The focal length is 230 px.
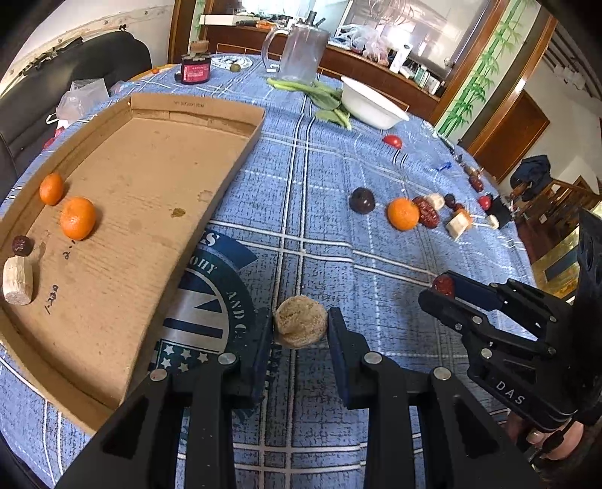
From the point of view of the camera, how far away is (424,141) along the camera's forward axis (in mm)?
442

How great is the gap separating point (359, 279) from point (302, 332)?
0.095m

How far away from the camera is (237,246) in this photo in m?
0.168

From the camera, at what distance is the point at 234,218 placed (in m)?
0.180

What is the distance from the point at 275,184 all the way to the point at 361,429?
0.714 ft

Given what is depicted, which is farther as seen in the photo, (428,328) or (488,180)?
(488,180)

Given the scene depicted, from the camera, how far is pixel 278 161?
23.5 centimetres

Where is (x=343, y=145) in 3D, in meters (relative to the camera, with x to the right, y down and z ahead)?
(0.061, -0.151, 0.295)

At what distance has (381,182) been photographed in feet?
0.886

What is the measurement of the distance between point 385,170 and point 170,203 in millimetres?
270

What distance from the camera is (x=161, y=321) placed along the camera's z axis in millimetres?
113

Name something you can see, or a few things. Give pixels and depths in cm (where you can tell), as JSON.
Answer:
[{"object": "pale chunk", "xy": [18, 280]}, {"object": "cardboard tray", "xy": [158, 188], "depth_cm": 17.0}]

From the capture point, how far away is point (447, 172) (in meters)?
0.394

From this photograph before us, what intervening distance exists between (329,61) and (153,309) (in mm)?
1034

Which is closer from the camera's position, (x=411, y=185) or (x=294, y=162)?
(x=294, y=162)

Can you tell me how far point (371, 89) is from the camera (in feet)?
1.273

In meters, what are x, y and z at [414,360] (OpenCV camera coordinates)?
(0.092, 0.087, 0.156)

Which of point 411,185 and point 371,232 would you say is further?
point 411,185
